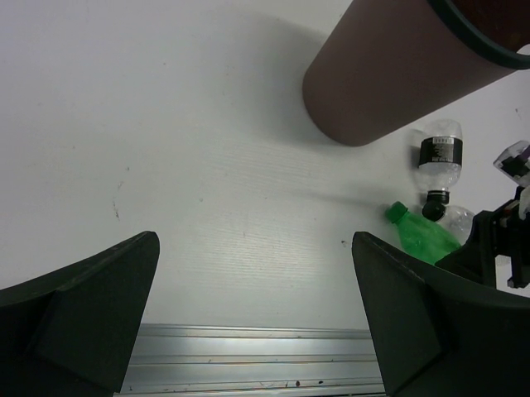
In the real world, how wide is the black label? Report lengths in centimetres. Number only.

3.9

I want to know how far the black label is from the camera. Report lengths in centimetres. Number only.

49.4

